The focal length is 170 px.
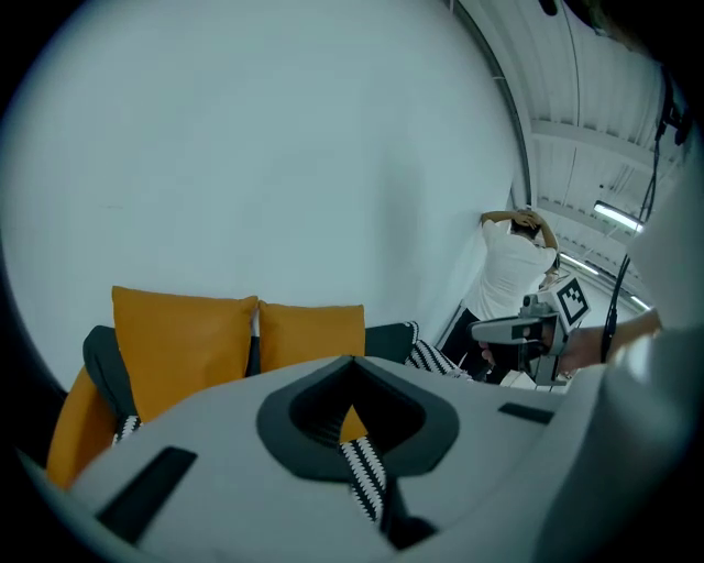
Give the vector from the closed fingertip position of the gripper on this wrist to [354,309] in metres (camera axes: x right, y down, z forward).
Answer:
(0.011, 0.062, 0.500)

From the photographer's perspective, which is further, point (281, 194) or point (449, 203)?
point (449, 203)

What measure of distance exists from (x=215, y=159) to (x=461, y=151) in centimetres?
98.8

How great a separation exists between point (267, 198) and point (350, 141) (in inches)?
10.80

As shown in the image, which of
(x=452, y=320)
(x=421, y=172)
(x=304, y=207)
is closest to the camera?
(x=304, y=207)

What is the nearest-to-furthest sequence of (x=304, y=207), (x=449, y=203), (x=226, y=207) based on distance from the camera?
(x=226, y=207) < (x=304, y=207) < (x=449, y=203)

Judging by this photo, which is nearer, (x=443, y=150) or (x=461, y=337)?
(x=443, y=150)

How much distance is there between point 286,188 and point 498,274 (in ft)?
4.246

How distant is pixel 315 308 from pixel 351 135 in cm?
53.6

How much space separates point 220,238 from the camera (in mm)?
326

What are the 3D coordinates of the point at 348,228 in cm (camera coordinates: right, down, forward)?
(-0.5, -15.5, 49.4)

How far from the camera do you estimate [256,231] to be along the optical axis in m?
0.367

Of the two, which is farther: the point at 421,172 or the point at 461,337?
the point at 461,337

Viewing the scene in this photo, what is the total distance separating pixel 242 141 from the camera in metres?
0.263

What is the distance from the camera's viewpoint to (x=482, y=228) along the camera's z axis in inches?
40.25

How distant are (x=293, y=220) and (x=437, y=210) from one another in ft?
2.074

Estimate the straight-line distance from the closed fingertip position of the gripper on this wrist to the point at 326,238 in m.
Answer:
0.407

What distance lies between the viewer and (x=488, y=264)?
37.77 inches

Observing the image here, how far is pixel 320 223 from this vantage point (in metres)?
0.445

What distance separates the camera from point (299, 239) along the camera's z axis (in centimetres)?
43.3

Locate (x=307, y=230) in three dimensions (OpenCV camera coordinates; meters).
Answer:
(-0.115, -0.132, 0.434)

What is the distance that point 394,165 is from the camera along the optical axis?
1.564 feet

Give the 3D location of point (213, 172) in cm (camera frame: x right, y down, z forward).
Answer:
(-29.5, -23.3, 26.2)

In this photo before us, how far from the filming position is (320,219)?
0.439 m

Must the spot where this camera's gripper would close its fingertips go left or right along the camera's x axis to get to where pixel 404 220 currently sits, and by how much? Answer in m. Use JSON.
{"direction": "right", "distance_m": 0.201}

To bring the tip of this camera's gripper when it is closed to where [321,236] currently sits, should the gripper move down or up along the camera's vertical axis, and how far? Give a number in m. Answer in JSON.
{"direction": "up", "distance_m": 0.174}

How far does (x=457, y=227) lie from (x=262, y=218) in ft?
3.108
